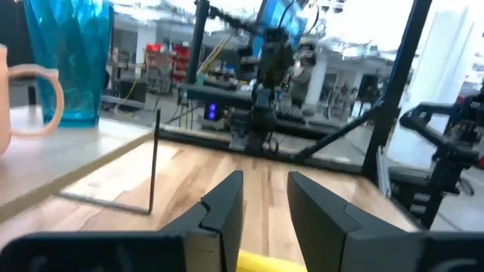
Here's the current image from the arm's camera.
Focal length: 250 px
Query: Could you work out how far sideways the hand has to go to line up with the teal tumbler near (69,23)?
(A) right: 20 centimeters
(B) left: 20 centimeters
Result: B
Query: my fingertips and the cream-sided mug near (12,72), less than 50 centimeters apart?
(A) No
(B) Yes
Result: B
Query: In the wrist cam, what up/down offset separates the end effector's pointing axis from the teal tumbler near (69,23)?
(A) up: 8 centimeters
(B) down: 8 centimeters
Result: A
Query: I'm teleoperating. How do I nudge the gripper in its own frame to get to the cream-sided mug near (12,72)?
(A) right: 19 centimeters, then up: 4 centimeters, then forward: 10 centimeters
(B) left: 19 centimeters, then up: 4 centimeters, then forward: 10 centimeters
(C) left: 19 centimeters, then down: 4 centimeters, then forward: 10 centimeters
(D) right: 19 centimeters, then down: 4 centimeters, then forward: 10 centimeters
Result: B
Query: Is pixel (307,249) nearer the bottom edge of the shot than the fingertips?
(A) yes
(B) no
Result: A
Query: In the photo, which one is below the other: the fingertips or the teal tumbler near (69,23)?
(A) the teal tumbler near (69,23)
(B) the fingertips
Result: B
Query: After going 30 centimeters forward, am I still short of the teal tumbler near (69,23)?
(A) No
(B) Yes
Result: A
